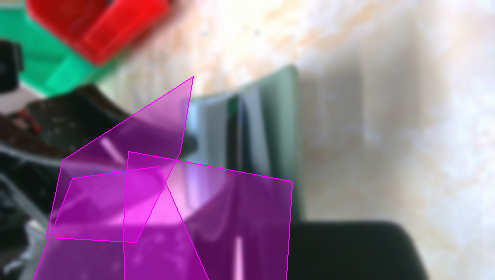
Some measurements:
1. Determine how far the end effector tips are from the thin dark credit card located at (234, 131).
1 in.
